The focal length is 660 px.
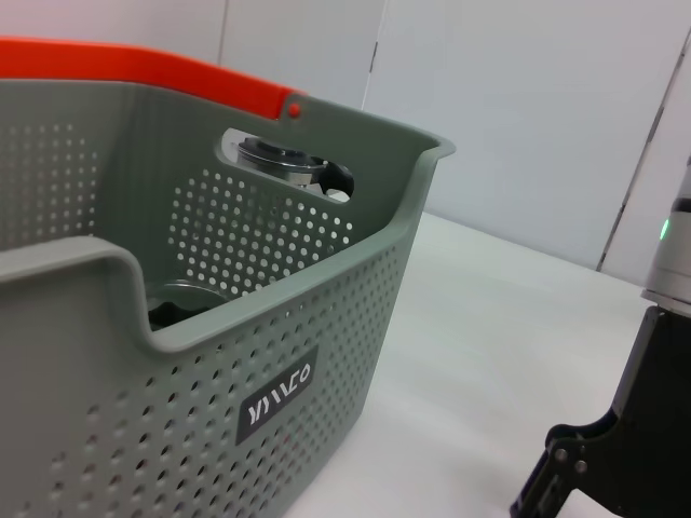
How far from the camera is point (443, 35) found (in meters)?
0.889

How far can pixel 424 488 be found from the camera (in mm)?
390

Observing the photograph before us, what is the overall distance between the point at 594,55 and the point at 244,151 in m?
0.475

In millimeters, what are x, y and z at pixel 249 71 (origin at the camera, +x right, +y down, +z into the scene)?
(-91, -198, 680)

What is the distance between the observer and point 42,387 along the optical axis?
0.158 metres

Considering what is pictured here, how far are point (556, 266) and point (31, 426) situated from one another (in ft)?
2.488

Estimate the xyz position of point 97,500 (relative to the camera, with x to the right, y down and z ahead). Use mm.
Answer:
(-70, 69, 194)

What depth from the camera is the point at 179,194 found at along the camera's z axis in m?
0.492

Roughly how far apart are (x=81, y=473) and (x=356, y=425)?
266 millimetres

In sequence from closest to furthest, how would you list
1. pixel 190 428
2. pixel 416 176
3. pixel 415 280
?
pixel 190 428 → pixel 416 176 → pixel 415 280

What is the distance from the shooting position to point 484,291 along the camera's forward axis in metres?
0.700

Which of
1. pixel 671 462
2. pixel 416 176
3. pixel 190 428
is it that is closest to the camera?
pixel 190 428

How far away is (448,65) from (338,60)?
156 millimetres

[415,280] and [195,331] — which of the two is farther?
[415,280]

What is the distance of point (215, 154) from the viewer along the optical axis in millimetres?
476

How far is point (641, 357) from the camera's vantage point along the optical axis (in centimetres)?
27.9

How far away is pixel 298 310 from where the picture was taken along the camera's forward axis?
0.259 metres

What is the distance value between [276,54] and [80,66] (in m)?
0.320

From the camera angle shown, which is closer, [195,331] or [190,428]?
[195,331]

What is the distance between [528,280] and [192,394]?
607mm

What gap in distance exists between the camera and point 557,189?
865mm

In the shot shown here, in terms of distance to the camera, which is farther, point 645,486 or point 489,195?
point 489,195

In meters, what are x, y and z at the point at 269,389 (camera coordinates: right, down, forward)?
(-0.027, 0.050, 0.261)
